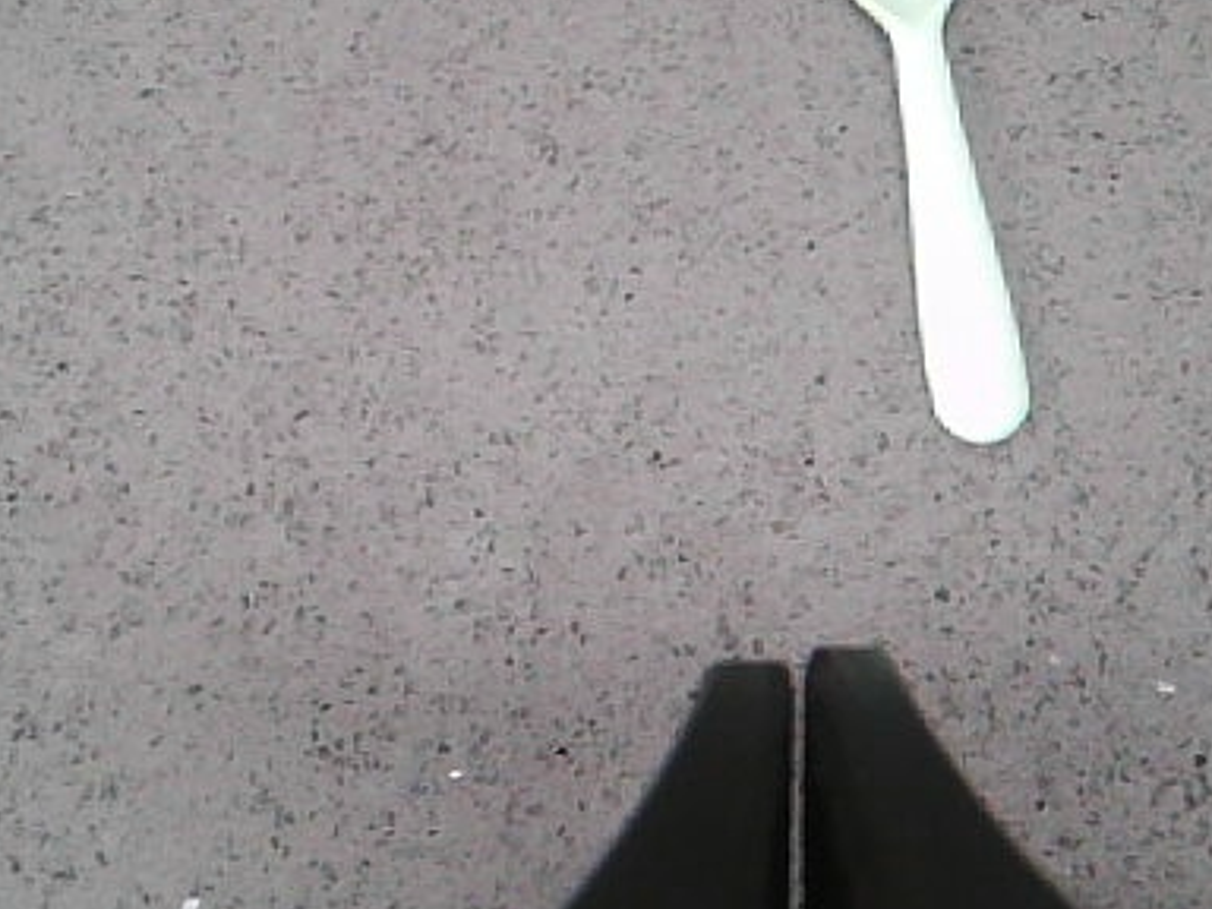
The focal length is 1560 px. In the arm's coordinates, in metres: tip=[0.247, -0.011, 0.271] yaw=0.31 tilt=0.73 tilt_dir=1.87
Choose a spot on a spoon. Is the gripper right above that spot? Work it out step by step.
Spoon: pixel (935, 121)
Where the gripper would land: (759, 867)
Gap right in the image ≈ 0.040 m
Gap up in the image ≈ 0.163 m
Image right, in the arm's axes = (cos(yaw), sin(yaw)) = (cos(0.31), sin(0.31)) = (0.952, 0.305)
Image up, in the arm's axes = (-sin(yaw), cos(yaw)) = (-0.305, 0.952)
Move = gap right * image right + gap up * image up = 0.040 * (0.952, 0.305) + 0.163 * (-0.305, 0.952) = (-0.012, 0.167) m
Goal = tip + move = (0.247, -0.011) + (-0.012, 0.167) = (0.235, 0.156) m
Distance to move = sqrt((-0.012)^2 + 0.167^2) = 0.167 m
Lined up (within 0.02 m)? 0.167 >= 0.02, so no
